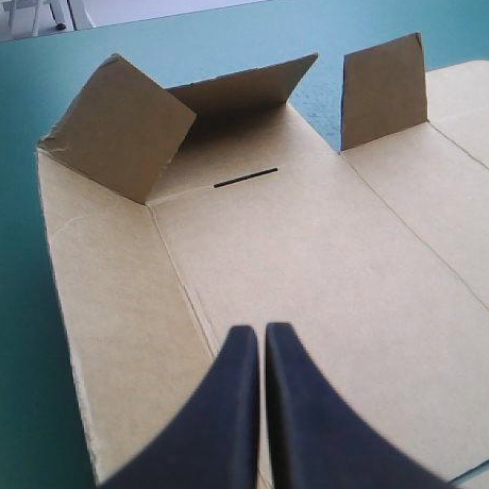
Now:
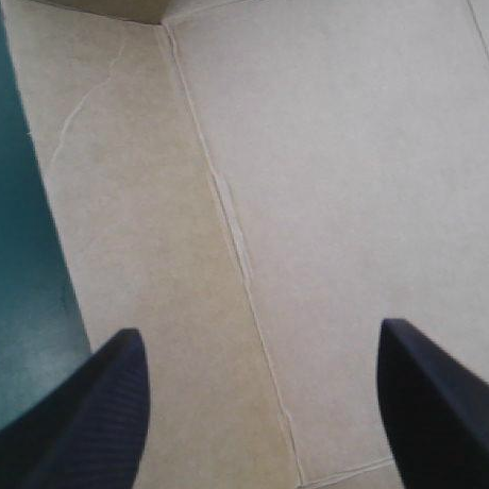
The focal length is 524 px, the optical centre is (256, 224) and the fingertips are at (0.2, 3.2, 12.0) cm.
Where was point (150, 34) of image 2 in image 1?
[137, 207]
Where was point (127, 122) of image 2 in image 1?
[116, 237]
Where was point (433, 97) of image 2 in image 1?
[352, 224]
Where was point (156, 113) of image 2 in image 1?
[139, 241]
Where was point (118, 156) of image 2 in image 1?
[107, 248]
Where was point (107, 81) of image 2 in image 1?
[104, 214]
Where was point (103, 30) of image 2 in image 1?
[104, 192]
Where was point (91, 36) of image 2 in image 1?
[95, 192]
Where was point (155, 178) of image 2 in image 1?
[136, 271]
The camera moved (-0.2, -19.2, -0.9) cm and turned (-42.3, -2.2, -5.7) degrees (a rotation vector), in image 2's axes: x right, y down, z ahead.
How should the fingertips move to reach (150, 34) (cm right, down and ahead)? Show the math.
In image 1: (137, 207)
Lens distortion: small
With the camera's turn undone = (137, 207) rotated by (42.3, 2.2, 5.7) degrees = (144, -300)
Disparity in y = -300 - 34 = -334 px
Pixels from centre = -300 - 224 = -524 px
Depth = (focal length × move down - pixels from centre × move ahead) / disparity = (524 × (-19.2) - (-524) × (-0.9)) / (-334) = (-10060.8 - 471.6) / (-334) = -10532.4 / (-334) = 31.5 cm
Right of the camera = (x - centre x) × depth / focal length = (150 - 256) × 31.5 / 524 = -6.4 cm
Down from the camera = (y - centre y) × depth / focal length = (34 - 224) × 31.5 / 524 = -11.4 cm
Offset = (right, down, depth) - fingertips = (-6.4, -11.4, 31.5) - (0.2, 3.2, 12.0) = (-6.6, -14.6, 19.5) cm
Between the fingers? no
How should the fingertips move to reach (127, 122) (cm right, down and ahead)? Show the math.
In image 1: (116, 237)
Lens distortion: small
With the camera's turn undone = (116, 237) rotated by (42.3, 2.2, 5.7) degrees = (119, -247)
Disparity in y = -247 - 122 = -369 px
Pixels from centre = -247 - 224 = -471 px
Depth = (focal length × move down - pixels from centre × move ahead) / disparity = (524 × (-19.2) - (-471) × (-0.9)) / (-369) = (-10060.8 - 423.9) / (-369) = -10484.7 / (-369) = 28.4 cm
Right of the camera = (x - centre x) × depth / focal length = (127 - 256) × 28.4 / 524 = -7.0 cm
Down from the camera = (y - centre y) × depth / focal length = (122 - 224) × 28.4 / 524 = -5.5 cm
Offset = (right, down, depth) - fingertips = (-7.0, -5.5, 28.4) - (0.2, 3.2, 12.0) = (-7.2, -8.7, 16.4) cm
Between the fingers? no
